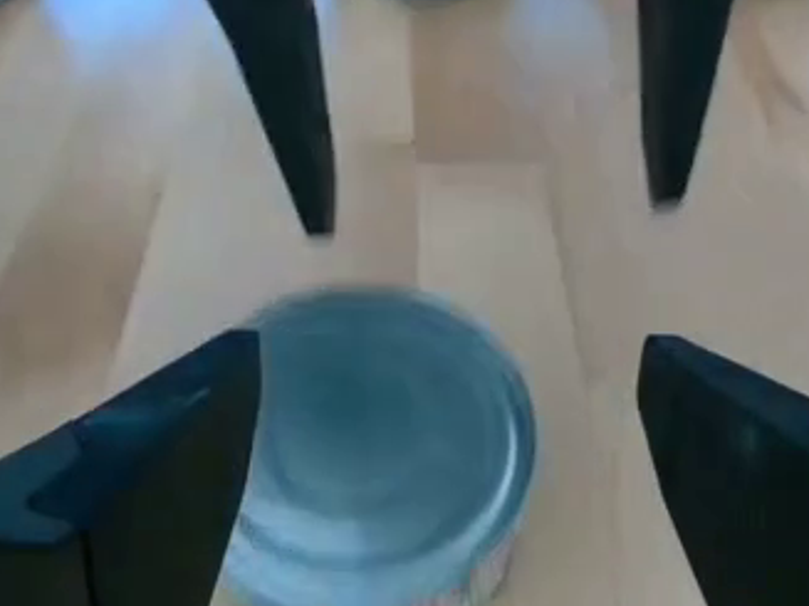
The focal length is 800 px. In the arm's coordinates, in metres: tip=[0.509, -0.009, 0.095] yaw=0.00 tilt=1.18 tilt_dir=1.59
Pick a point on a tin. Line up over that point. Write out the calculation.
Tin: pixel (384, 458)
Going straight down, the gripper lands at: (446, 590)
Error right in the picture ≈ -0.012 m
Error up in the picture ≈ 0.025 m
Picture right, in the arm's axes = (cos(yaw), sin(yaw)) = (cos(0.00), sin(0.00)) = (1.000, 0.000)
Picture up, in the arm's axes = (-sin(yaw), cos(yaw)) = (0.000, 1.000)
Move = error right × picture right + error up × picture up = -0.012 × (1.000, 0.000) + 0.025 × (0.000, 1.000) = (-0.012, 0.025) m
New position = tip + move = (0.509, -0.009) + (-0.012, 0.025) = (0.497, 0.016) m
Length of the move = √((-0.012)² + 0.025²) = 0.028 m
Lined up to begin with (within 0.02 m)? 0.028 ≥ 0.02, so no
